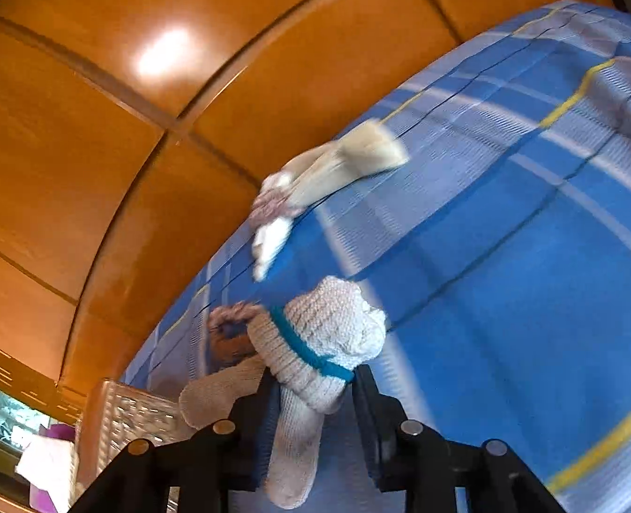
The photo places the spot at x=500, y=130 at a depth of 16.7 centimetres.
The spot at x=238, y=117 is at a depth of 33.2 centimetres.
The depth of the spot at x=368, y=116 is 31.9 centimetres.
The spot at x=370, y=393 lies at roughly 8.7 centimetres from the camera.
In this photo, of the spot at x=241, y=286 and the spot at x=408, y=371, the one closer to the camera is the spot at x=408, y=371.
Between the spot at x=181, y=358 and the spot at x=500, y=130, the distance is 39.1 centimetres.
